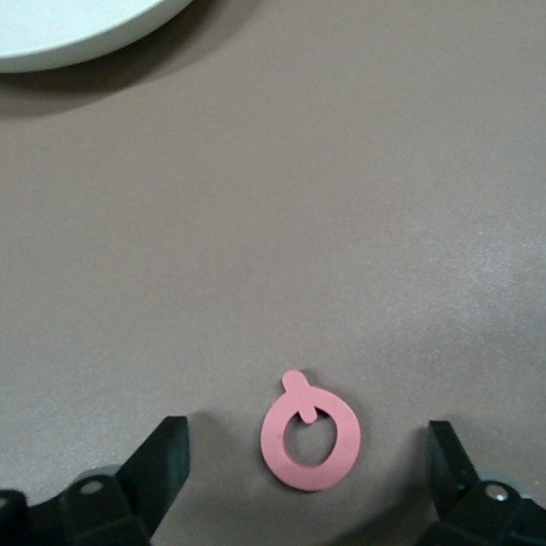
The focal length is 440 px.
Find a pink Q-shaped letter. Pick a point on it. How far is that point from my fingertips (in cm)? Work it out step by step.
Where the fingertips would meet: pixel (308, 444), depth ≈ 16.4 cm
Pink Q-shaped letter: pixel (303, 398), depth ≈ 15.1 cm
Forward = object depth - fingertip depth = 15.1 - 16.4 = -1.3 cm
Right of the fingertips ≈ -0.1 cm
Down from the fingertips ≈ -2.1 cm
Distance = √(forward² + right² + down²) = √((-1.3)² + (-0.1)² + (-2.1)²) = 2.5 cm
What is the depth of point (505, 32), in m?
0.20
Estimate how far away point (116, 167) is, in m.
0.18
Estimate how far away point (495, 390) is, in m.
0.15
